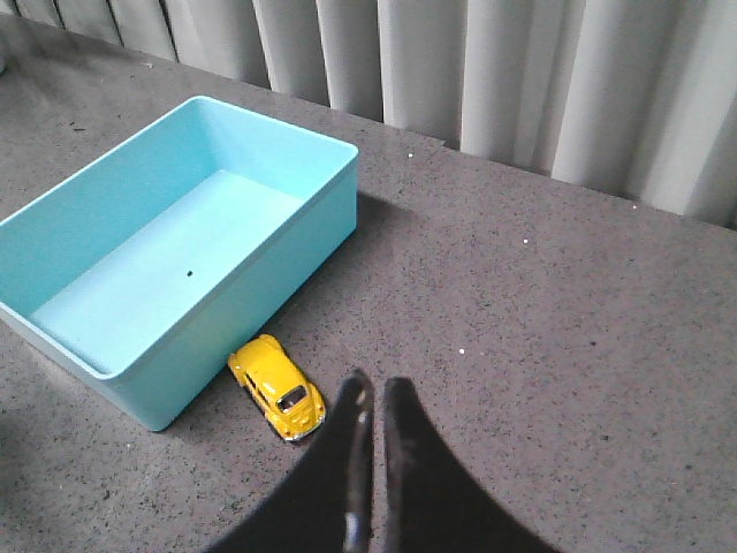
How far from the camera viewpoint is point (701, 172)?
0.57 meters

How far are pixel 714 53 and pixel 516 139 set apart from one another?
233 millimetres

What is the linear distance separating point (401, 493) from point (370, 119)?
76.3 cm

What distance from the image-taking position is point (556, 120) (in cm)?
64.1

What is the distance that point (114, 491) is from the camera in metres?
0.45

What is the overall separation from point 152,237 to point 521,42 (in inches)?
18.09

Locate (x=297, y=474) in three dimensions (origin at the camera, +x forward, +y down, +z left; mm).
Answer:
(76, 28, 10)

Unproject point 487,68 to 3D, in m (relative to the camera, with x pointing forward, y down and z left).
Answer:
(0.623, -0.215, -0.126)

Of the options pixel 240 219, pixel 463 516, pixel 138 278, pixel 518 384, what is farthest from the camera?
pixel 240 219

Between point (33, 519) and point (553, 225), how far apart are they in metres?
0.55

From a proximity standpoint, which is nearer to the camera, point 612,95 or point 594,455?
point 594,455

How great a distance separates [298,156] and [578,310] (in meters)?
0.33

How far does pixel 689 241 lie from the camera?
23.19 inches

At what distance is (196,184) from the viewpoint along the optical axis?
2.348 feet

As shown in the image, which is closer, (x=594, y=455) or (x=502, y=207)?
(x=594, y=455)

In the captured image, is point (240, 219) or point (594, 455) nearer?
point (594, 455)

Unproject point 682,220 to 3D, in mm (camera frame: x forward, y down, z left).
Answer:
(610, -47, -332)

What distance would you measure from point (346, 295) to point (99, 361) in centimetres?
24.2

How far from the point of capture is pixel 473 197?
0.67 m

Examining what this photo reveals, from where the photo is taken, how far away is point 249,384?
0.48 meters

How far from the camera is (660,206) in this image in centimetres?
63.4

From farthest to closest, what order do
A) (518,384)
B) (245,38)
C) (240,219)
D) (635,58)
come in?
(245,38) → (240,219) → (635,58) → (518,384)

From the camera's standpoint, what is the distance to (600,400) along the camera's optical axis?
0.47 m
